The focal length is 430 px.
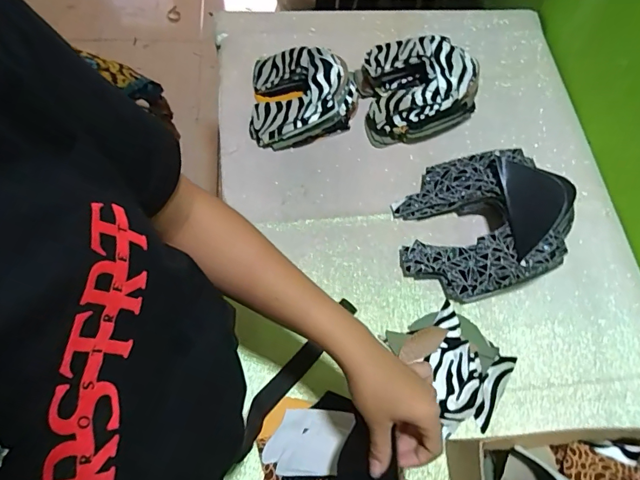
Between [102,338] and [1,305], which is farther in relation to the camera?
[102,338]

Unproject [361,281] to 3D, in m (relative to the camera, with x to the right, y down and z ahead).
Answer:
(0.058, 0.058, 0.596)

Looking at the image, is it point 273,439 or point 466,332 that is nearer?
point 273,439

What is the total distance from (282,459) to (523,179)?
1.488ft

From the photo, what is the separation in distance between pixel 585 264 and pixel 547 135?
22.4 cm

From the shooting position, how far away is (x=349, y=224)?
2.065 feet

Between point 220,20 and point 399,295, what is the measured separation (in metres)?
0.614

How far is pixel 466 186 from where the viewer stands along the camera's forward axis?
604 millimetres

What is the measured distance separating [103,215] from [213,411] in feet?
0.525

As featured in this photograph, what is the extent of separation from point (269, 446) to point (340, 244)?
0.276 m

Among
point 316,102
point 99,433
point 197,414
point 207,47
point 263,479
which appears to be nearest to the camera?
point 99,433

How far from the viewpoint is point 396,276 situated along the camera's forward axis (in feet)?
1.947

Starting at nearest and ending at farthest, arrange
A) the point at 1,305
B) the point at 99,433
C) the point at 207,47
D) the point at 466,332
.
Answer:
the point at 1,305 → the point at 99,433 → the point at 466,332 → the point at 207,47

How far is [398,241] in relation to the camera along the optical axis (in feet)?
2.018

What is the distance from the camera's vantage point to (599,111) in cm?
69.5

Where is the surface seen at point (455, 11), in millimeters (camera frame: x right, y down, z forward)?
(254, -429, 809)

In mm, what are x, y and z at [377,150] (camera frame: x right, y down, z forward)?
(92, -144, 694)

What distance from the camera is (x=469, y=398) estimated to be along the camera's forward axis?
518mm

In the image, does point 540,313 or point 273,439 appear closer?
point 273,439

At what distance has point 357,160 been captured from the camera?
686mm

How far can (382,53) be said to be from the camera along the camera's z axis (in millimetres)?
707

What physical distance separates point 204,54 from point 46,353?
183.1cm

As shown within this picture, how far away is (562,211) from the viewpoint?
523 mm
